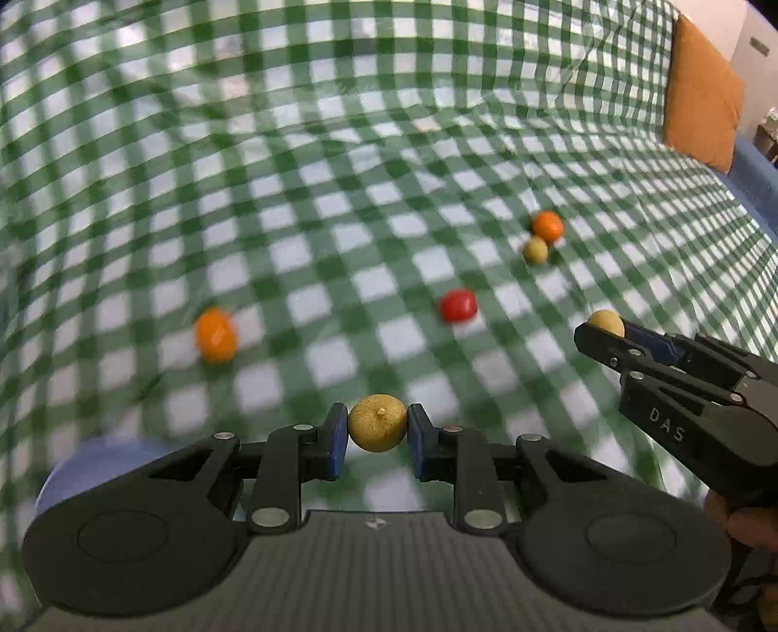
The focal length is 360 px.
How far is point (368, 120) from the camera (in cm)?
43.6
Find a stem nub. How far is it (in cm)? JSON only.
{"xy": [381, 411], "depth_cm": 13.2}
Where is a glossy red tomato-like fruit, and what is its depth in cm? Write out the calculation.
Position in the image: (458, 305)
Edges: (440, 311), (476, 301)
Span in pixels = sqrt((476 - 440)^2 + (311 - 301)^2) = 37 px
Actual span ≈ 3.2 cm
Distance = focal length * actual span / span in pixels = 360 * 3.2 / 37 = 31.1 cm
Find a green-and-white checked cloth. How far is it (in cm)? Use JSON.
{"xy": [340, 204], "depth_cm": 36.9}
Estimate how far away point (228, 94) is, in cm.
35.9
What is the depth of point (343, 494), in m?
0.22
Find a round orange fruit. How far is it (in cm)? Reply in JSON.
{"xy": [216, 334], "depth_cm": 25.8}
